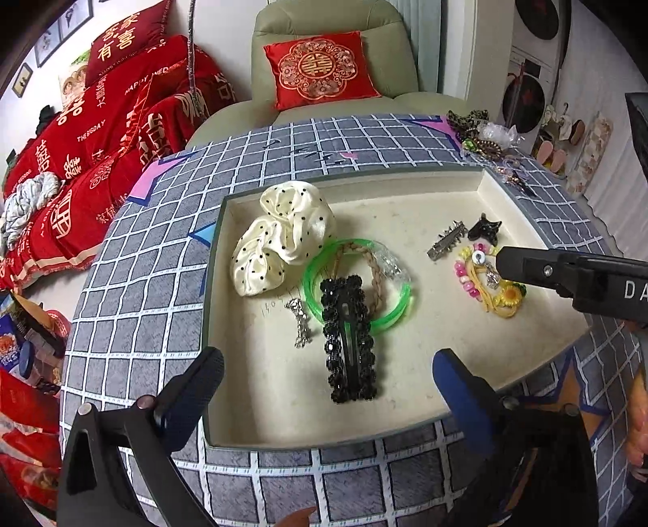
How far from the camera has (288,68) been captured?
2.354ft

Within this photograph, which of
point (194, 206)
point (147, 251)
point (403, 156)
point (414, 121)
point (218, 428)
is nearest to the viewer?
point (218, 428)

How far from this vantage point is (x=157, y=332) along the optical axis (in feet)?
0.582

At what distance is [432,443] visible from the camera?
121 mm

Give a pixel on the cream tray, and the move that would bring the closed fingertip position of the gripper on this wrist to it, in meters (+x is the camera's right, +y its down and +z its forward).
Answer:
(425, 190), offset (0.108, -0.130, 0.115)

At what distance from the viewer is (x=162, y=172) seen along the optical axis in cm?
35.4

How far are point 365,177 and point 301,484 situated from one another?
10.05 inches

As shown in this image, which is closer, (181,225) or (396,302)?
(396,302)

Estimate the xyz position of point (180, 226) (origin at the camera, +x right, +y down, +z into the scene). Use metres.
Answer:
(-0.172, -0.061, 0.254)

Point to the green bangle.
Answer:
(407, 301)

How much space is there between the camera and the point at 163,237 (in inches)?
9.67

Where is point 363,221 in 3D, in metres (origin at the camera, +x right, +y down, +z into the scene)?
(0.034, -0.052, 0.227)

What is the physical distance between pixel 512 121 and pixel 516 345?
1806 millimetres

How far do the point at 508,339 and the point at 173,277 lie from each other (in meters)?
0.297

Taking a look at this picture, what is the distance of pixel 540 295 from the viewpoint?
0.554 ft

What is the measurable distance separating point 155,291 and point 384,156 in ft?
1.044

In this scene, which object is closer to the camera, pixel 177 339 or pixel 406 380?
pixel 406 380

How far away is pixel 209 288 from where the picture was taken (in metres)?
0.160

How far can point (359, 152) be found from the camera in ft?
1.022
